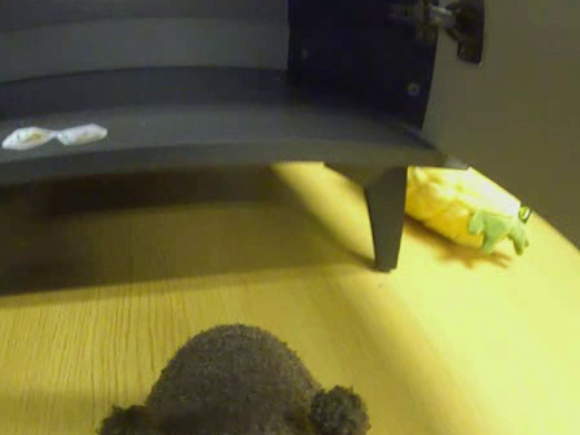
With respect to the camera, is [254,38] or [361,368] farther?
[254,38]

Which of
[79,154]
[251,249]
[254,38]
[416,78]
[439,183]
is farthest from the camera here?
[254,38]

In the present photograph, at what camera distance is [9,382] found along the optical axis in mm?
182

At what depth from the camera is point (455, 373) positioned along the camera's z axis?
0.267 metres

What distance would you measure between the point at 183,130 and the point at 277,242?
0.521ft

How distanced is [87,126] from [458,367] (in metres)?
0.302

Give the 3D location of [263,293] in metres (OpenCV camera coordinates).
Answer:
(-0.018, 0.061, 0.297)

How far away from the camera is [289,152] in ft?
0.773

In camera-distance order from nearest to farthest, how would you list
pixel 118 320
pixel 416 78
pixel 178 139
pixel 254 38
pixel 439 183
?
1. pixel 178 139
2. pixel 118 320
3. pixel 416 78
4. pixel 439 183
5. pixel 254 38

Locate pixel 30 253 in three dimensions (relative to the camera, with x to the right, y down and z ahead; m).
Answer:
(-0.200, 0.026, 0.286)

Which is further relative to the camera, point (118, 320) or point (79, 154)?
point (118, 320)

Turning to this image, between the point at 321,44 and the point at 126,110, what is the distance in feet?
0.824

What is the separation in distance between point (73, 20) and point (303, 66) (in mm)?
262

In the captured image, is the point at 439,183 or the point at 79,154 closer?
the point at 79,154

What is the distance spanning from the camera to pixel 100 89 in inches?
12.65

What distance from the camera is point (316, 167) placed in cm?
51.2

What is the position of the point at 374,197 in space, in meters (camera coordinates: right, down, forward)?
(0.066, -0.019, 0.323)

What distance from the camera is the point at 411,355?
0.274 meters

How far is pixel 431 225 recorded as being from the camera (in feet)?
1.398

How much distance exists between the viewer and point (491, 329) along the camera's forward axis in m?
0.321

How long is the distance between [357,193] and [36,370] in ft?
1.241

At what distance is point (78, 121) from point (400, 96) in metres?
0.232

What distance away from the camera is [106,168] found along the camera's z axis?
0.642 feet
